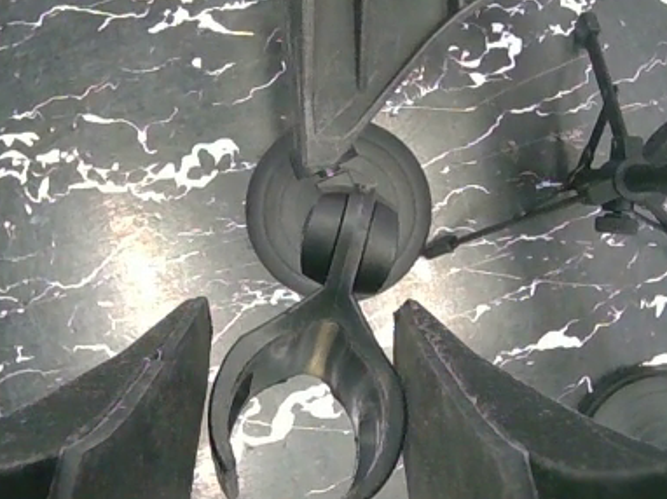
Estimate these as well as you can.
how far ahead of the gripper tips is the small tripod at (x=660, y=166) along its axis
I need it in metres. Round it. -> 0.12 m in the pointing direction.
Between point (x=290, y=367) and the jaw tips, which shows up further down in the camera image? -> In the camera image, point (x=290, y=367) appears further down.
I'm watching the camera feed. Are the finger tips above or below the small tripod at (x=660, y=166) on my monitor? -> The finger tips appear below the small tripod at (x=660, y=166) in the image.
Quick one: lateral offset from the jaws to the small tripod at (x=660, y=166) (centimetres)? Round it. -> 15 cm right, roughly.
